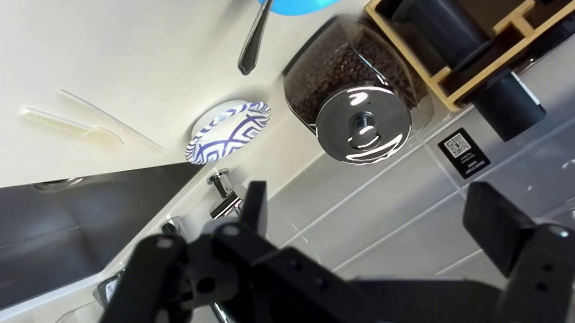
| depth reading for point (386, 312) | 7 centimetres. |
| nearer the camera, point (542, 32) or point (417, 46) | Point (542, 32). |
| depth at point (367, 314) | 7 centimetres. |
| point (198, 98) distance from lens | 48 centimetres. |
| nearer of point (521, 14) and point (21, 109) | Point (21, 109). |
